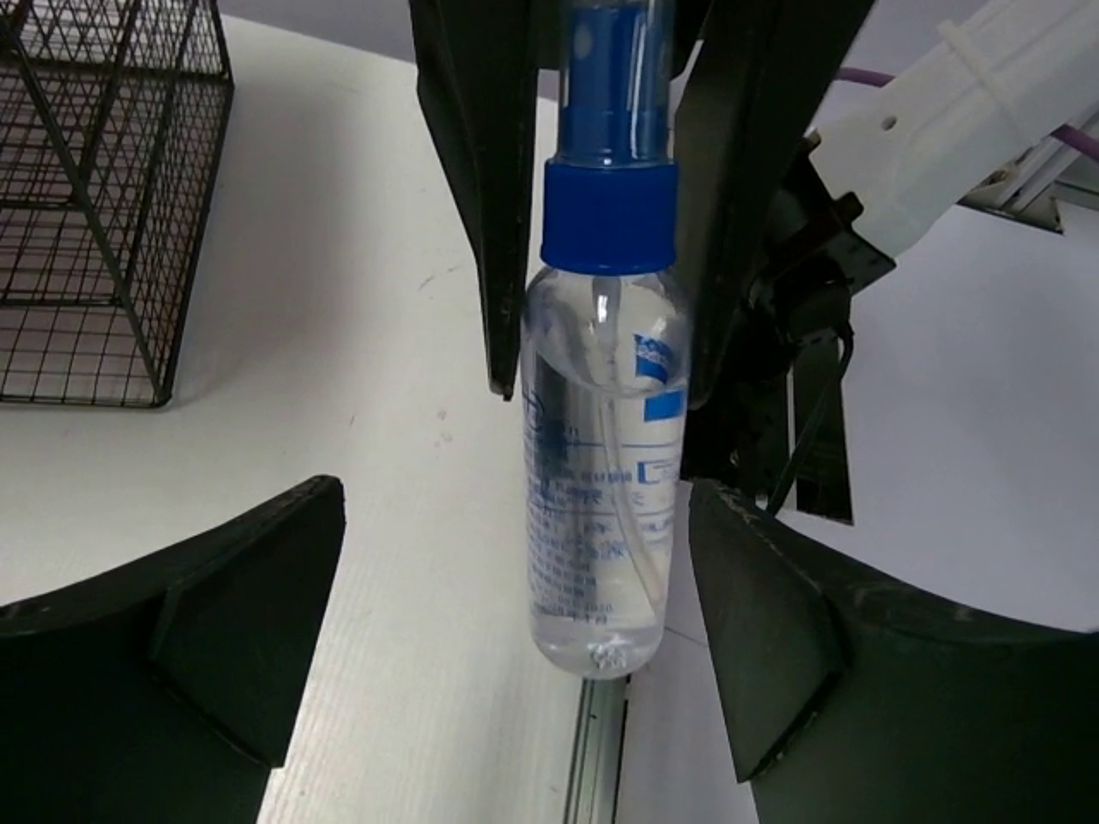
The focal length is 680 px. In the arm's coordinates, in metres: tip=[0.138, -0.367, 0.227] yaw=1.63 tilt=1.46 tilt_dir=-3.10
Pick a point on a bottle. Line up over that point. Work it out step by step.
Bottle: at (605, 364)
Going straight down, the gripper lands at: (512, 494)
Offset right in the picture ≈ 0.009 m
Offset up in the picture ≈ 0.004 m
Picture right, in the arm's axes = (cos(yaw), sin(yaw)) = (cos(1.63), sin(1.63)) = (-0.059, 0.998)
Picture up, in the arm's axes = (-sin(yaw), cos(yaw)) = (-0.998, -0.059)
Move = offset right * picture right + offset up * picture up = 0.009 * (-0.059, 0.998) + 0.004 * (-0.998, -0.059) = (-0.005, 0.009) m
Target = tip + move = (0.138, -0.367) + (-0.005, 0.009) = (0.133, -0.358) m
Distance to move = sqrt((-0.005)^2 + 0.009^2) = 0.010 m
Lined up before the move (within 0.02 m)? 0.010 < 0.02, so yes
